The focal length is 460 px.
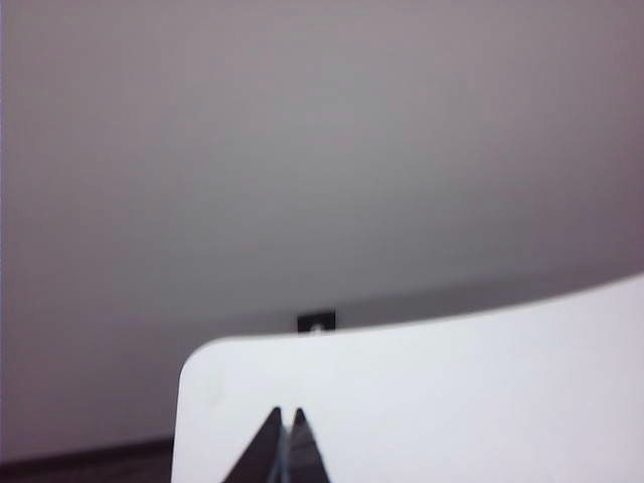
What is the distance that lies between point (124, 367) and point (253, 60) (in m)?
0.70

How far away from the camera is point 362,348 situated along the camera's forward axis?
55.0 centimetres

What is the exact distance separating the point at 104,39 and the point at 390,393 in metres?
0.59

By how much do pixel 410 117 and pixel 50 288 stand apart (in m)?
0.71

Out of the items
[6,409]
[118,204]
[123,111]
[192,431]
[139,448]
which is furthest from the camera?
[139,448]

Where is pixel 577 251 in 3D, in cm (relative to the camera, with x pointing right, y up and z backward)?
(55.8, -1.9, -104.1)

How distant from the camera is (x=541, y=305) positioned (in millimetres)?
607

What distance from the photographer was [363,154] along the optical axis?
79.7 centimetres

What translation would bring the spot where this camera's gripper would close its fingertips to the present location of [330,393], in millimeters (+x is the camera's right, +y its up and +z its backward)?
(9, -126, -401)

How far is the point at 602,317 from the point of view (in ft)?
1.93

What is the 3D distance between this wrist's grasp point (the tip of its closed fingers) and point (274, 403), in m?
0.41

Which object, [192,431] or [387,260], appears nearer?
[192,431]

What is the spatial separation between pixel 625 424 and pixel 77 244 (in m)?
0.82

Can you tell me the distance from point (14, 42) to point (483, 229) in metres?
0.85

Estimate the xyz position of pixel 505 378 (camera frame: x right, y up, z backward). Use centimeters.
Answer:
(19.5, -15.2, -51.2)

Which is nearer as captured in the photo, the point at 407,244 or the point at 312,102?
the point at 312,102

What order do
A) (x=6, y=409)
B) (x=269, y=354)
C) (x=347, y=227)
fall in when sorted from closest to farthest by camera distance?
1. (x=269, y=354)
2. (x=347, y=227)
3. (x=6, y=409)

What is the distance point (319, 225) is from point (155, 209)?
29.1 centimetres

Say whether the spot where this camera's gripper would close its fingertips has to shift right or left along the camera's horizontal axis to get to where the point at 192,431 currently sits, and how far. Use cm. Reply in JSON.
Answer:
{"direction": "left", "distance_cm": 12.8}

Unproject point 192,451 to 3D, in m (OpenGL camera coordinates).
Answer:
(-0.132, -0.199, -0.438)

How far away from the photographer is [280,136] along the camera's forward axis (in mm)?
748

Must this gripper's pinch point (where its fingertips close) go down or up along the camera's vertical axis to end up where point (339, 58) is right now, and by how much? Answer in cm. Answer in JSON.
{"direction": "up", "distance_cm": 31.7}

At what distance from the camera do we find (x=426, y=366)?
0.53 metres

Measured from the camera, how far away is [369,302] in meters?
1.01

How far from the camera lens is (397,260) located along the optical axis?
3.124 feet

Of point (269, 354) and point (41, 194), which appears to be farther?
point (41, 194)

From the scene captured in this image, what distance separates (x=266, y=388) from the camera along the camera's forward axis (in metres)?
0.50
